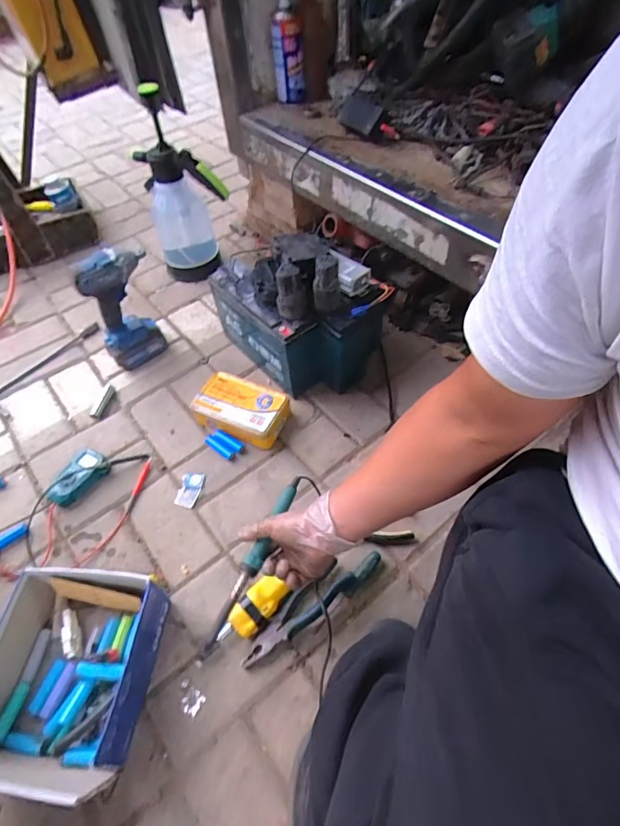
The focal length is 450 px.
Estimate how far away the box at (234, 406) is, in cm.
86.2
